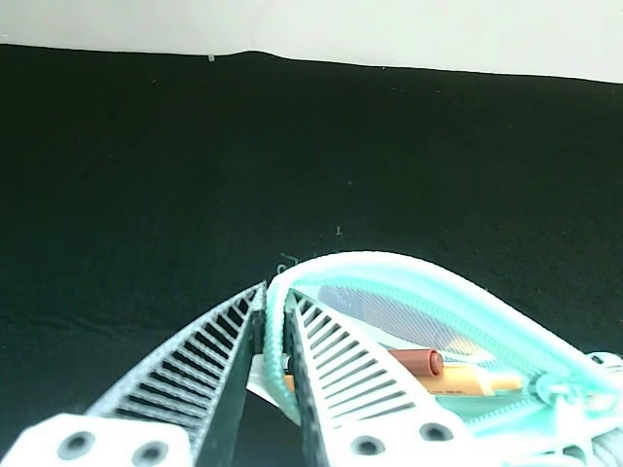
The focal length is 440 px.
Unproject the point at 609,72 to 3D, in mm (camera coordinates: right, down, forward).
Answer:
(246, -137, 362)

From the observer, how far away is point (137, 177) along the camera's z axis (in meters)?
0.330

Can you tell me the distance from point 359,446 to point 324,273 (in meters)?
0.073

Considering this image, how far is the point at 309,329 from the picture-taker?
11.4 cm

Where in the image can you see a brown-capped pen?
(418,361)

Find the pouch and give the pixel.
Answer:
(458, 332)

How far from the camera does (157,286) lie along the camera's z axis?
11.78 inches

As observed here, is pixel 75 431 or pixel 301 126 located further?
pixel 301 126

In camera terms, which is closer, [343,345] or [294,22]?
[343,345]

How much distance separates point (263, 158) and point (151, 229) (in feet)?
0.317

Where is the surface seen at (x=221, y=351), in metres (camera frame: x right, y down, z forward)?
(-0.022, 0.028, 0.110)

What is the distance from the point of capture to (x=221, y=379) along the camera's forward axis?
3.92 inches

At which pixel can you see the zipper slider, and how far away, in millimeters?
(564, 390), 128 millimeters

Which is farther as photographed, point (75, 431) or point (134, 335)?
point (134, 335)

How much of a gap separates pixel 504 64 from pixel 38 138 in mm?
378

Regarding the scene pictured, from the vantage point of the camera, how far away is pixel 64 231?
12.43 inches

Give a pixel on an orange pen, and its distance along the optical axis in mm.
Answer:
(467,382), 143 mm

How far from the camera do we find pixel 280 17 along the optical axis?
1.277ft

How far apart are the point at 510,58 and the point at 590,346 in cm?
23.5

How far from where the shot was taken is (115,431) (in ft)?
0.241

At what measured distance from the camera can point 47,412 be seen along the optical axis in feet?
0.893
